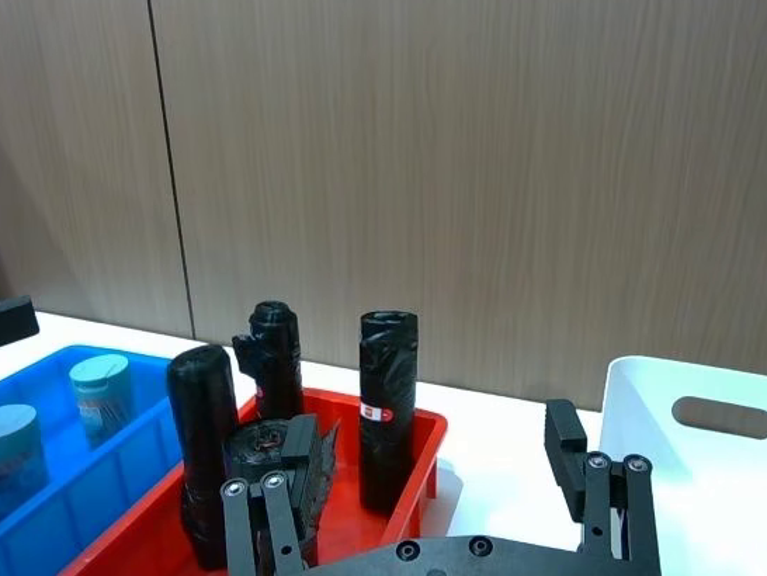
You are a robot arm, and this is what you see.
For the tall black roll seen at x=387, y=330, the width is 4.0 cm.
